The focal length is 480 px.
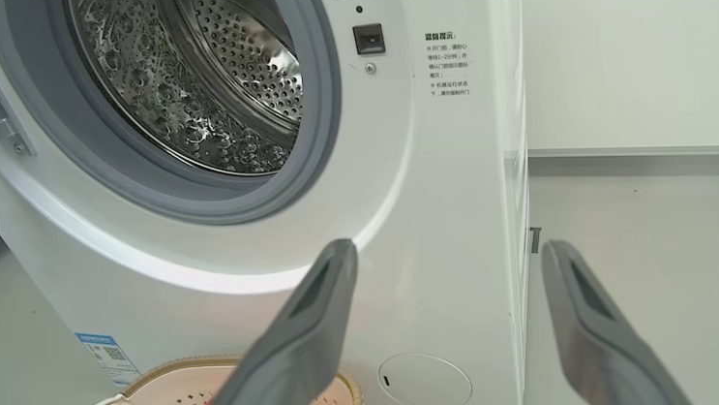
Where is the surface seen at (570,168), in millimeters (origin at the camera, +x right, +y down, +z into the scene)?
(453, -74, 987)

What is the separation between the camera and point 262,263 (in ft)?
1.62

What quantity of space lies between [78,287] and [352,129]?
1.297 feet

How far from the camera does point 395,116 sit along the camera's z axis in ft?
1.19

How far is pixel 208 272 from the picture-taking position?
524mm

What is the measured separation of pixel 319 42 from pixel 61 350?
2.515 feet

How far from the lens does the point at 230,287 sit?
0.51 meters

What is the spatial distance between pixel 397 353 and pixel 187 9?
0.57 m

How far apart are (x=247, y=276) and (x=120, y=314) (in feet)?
0.60

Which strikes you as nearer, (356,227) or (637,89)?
(356,227)

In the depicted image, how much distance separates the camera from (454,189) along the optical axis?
0.36 meters

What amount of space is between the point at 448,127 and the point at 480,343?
225mm

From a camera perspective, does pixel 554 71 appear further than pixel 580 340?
Yes

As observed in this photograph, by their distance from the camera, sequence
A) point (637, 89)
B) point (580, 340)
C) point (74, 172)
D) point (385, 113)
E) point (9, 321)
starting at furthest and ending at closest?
point (9, 321), point (637, 89), point (74, 172), point (385, 113), point (580, 340)

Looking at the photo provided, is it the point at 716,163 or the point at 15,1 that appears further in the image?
the point at 716,163

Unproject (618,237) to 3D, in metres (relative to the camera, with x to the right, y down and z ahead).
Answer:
(0.437, 0.060, 0.761)

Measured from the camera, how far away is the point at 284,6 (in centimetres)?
33.7

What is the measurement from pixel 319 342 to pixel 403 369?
0.45 metres

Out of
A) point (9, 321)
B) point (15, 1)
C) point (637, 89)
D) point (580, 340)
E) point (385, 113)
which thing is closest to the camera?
point (580, 340)

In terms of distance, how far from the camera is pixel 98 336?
0.63 metres

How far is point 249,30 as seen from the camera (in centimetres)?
73.2

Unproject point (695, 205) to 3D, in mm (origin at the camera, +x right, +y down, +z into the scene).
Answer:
(603, 6, 789)

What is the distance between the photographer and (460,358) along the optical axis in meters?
0.47
